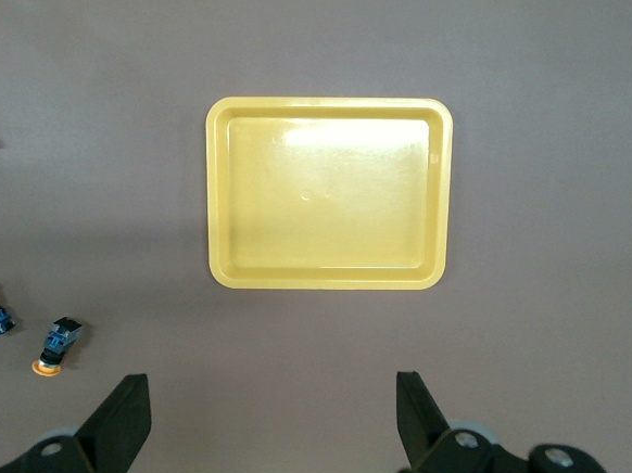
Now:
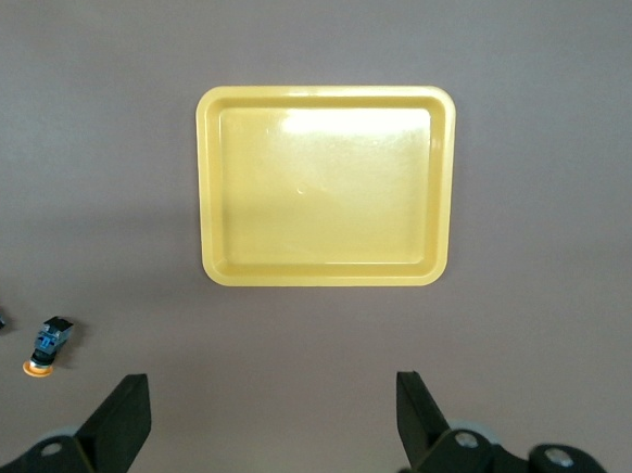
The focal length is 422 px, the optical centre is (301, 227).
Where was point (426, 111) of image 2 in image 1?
[424, 122]
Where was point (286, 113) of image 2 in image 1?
[291, 123]
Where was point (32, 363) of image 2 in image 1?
[40, 363]
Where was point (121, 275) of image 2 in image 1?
[129, 277]
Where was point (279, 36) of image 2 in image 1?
[286, 50]
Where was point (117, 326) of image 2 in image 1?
[125, 327]
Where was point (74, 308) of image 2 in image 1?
[82, 309]
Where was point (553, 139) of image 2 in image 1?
[546, 150]
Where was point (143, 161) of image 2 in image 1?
[154, 167]
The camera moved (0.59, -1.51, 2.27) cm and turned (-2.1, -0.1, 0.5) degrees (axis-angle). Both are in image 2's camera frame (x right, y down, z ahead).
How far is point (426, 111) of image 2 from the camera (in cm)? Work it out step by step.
Match in image 1: (424, 122)
Lens distortion: small
With the camera's turn undone = (424, 122) rotated by (2.1, 0.1, -0.5) degrees = (425, 104)
Disparity in y = 104 - 111 = -7 px, too small to triangulate
Depth ≈ 55.8 cm
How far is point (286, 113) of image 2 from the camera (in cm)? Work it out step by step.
Match in image 1: (291, 123)
Lens distortion: small
With the camera's turn undone = (291, 123) rotated by (2.1, 0.1, -0.5) degrees = (291, 107)
Disparity in y = 107 - 113 = -6 px, too small to triangulate
Depth ≈ 56.3 cm
